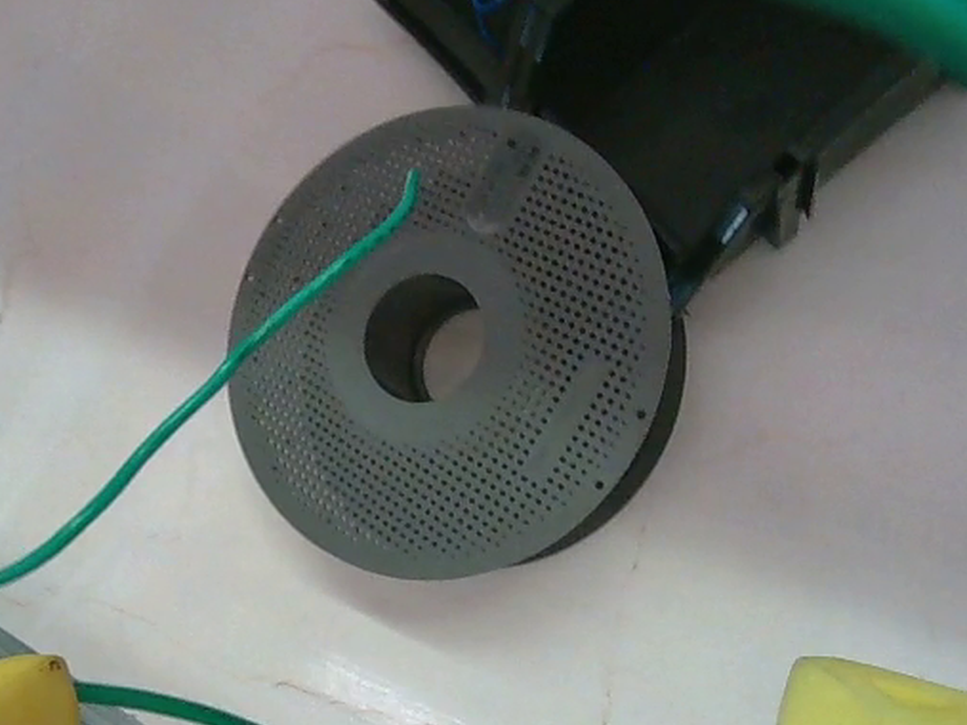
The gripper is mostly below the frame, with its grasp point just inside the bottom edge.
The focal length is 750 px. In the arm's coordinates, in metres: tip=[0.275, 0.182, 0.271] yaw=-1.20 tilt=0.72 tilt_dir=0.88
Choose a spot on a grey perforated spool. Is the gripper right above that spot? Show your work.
Grey perforated spool: at (451, 342)
Going straight down, the gripper lands at: (659, 584)
Gap right in the picture ≈ -0.096 m
Gap up in the picture ≈ 0.118 m
Picture right, in the arm's axes = (cos(yaw), sin(yaw)) = (cos(-1.20), sin(-1.20)) = (0.362, -0.932)
Picture up, in the arm's axes = (-sin(yaw), cos(yaw)) = (0.932, 0.362)
Move = gap right · picture right + gap up · picture up = -0.096 · (0.362, -0.932) + 0.118 · (0.932, 0.362) = (0.075, 0.132) m
Target = tip + move = (0.275, 0.182) + (0.075, 0.132) = (0.350, 0.314) m
Distance to move = √(0.075² + 0.132²) = 0.152 m
Lined up (within 0.02 m)? 0.152 ≥ 0.02, so no
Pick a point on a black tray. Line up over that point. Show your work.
Black tray: at (708, 86)
Going straight down, the gripper lands at: (659, 584)
Gap right in the picture ≈ 0.032 m
Gap up in the picture ≈ 0.221 m
Picture right, in the arm's axes = (cos(yaw), sin(yaw)) = (cos(-1.20), sin(-1.20)) = (0.362, -0.932)
Picture up, in the arm's axes = (-sin(yaw), cos(yaw)) = (0.932, 0.362)
Move = gap right · picture right + gap up · picture up = 0.032 · (0.362, -0.932) + 0.221 · (0.932, 0.362) = (0.218, 0.050) m
Target = tip + move = (0.275, 0.182) + (0.218, 0.050) = (0.493, 0.232) m
Distance to move = √(0.218² + 0.050²) = 0.224 m
Lined up to begin with (within 0.02 m)? 0.224 ≥ 0.02, so no
